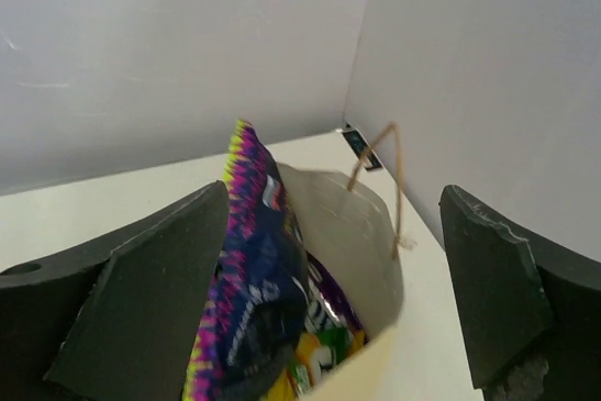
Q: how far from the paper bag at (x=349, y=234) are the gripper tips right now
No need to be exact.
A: approximately 280mm
